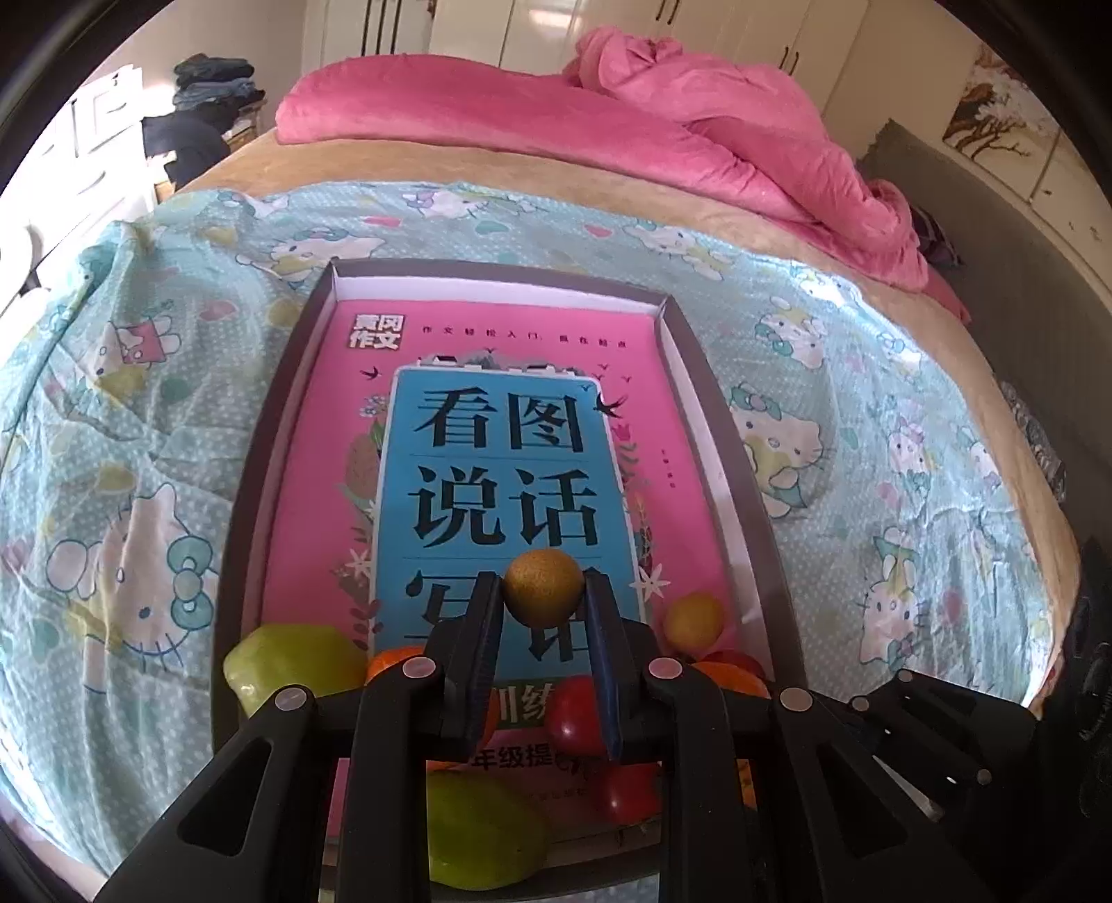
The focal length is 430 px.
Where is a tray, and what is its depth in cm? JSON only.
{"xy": [723, 445], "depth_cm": 21.4}
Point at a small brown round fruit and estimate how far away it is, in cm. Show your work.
Pixel: (544, 587)
Opposite edges: (543, 549), (543, 628)
Apparent size = 628 - 549 = 79 px
Real size: about 2.3 cm
Depth = focal length * real size / apparent size = 430 * 2.3 / 79 = 12.5 cm
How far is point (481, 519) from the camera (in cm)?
18.2
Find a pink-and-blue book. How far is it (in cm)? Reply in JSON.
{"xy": [501, 445], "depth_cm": 20.5}
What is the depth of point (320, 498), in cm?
17.0
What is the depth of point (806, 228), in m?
0.600
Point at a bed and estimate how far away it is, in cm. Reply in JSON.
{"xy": [869, 390], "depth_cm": 34.9}
